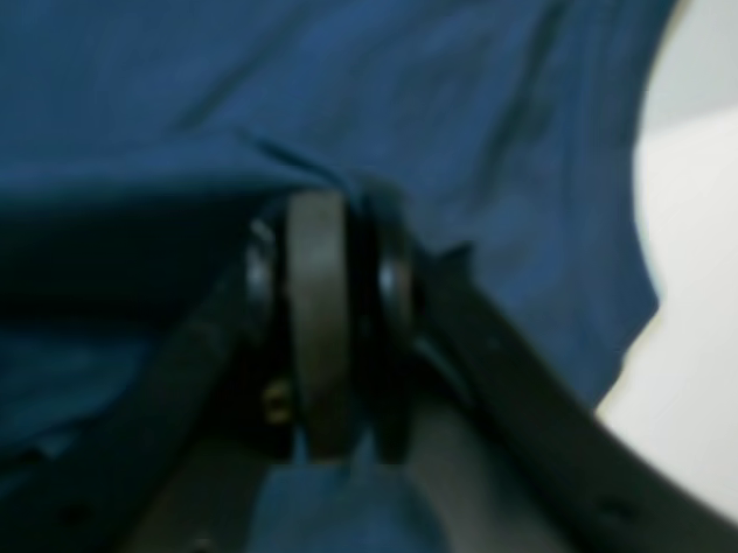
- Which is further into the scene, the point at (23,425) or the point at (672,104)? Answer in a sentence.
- Ranking the point at (23,425) and the point at (672,104) by depth, the farther comes out as the point at (672,104).
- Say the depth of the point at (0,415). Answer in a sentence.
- The picture puts the point at (0,415) at a depth of 6.1 inches.
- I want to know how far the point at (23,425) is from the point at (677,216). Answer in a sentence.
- The Euclidean distance from the point at (23,425) to the point at (677,216) measures 8.2 inches.
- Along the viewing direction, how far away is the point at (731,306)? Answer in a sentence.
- From the lens, the point at (731,306) is about 8.8 inches away.
